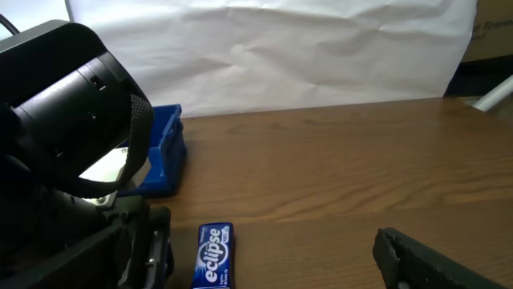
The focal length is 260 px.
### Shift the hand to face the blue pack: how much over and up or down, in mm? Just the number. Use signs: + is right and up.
[-41, -136]

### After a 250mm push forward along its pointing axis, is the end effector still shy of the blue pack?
No

